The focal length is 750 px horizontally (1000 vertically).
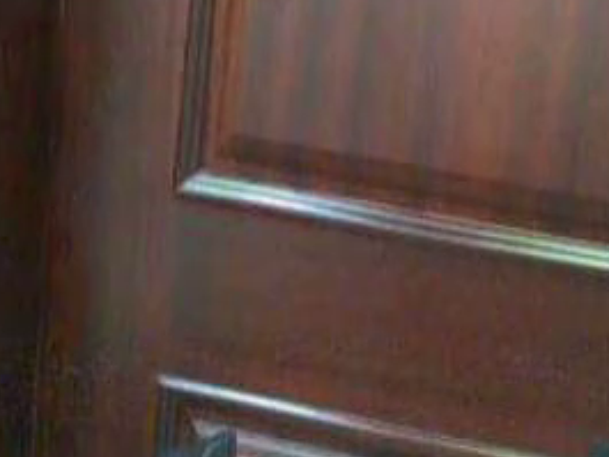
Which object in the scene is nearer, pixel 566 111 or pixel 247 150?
pixel 566 111

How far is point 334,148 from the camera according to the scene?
61.8cm

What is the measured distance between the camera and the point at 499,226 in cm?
59.1

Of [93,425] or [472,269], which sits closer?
[472,269]

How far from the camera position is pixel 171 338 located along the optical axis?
650 mm

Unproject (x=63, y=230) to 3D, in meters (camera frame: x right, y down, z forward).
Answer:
(-0.203, 0.000, 0.663)

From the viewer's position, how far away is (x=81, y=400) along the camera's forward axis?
66.8 centimetres

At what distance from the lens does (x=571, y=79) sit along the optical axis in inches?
22.61

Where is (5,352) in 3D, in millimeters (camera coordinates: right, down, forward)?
(-237, 73, 629)

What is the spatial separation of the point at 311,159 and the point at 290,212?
3.7 cm

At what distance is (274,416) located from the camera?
2.080 feet

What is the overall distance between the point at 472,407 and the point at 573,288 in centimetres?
10.9

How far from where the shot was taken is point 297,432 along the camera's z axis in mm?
630

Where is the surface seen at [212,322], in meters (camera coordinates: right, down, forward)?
(-0.074, 0.058, 0.642)

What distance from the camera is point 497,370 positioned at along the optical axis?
59.3 cm

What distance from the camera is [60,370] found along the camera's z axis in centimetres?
67.0

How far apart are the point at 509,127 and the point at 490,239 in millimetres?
69

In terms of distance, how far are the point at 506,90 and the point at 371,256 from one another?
5.85 inches

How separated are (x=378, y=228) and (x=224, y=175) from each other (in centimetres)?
13.4

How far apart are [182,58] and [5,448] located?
0.920ft

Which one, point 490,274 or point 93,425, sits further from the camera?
point 93,425
